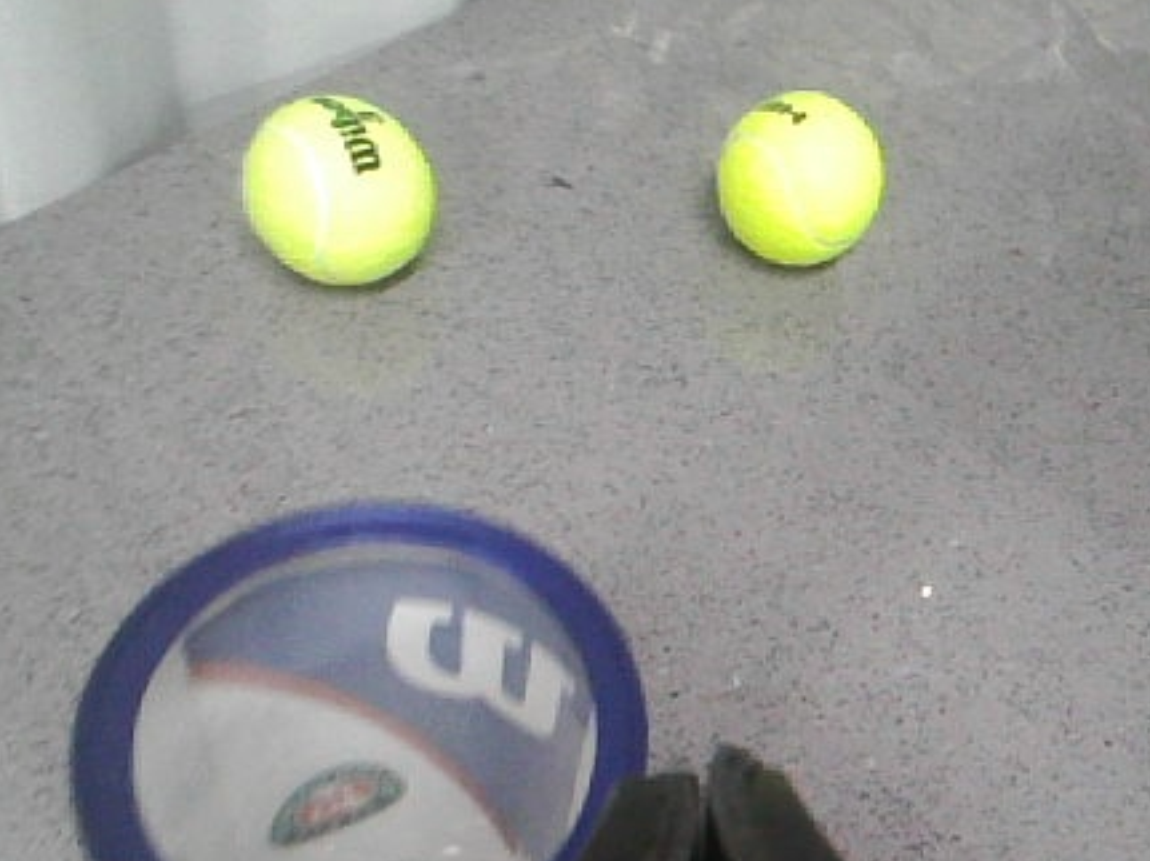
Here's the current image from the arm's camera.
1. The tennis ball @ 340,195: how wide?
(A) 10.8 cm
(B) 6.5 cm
(B)
